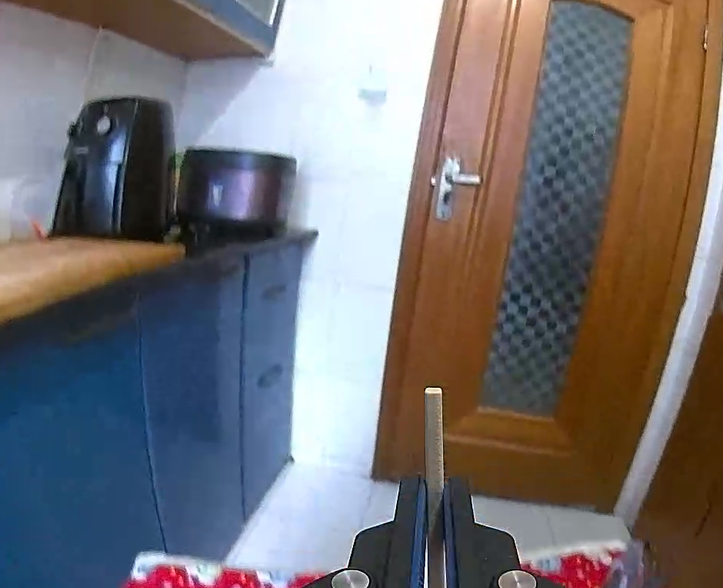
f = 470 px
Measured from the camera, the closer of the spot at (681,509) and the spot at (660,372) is the spot at (681,509).
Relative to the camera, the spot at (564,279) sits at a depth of 4 ft.
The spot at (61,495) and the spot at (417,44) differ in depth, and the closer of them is the spot at (61,495).
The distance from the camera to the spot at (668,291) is 4 ft.
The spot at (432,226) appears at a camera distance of 4 ft.
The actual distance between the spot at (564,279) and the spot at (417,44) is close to 3 ft.
